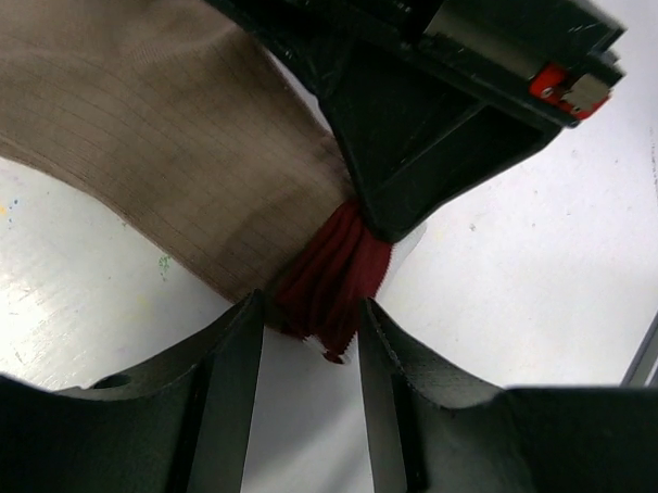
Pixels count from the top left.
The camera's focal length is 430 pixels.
> What's the camera depth reading for pixel <254, 166>? [metres]
0.161 m.
> What's the camera depth reading for pixel <141, 95>? [metres]
0.147 m.
> What's the camera depth reading for pixel <372, 302>? [metres]
0.136 m.
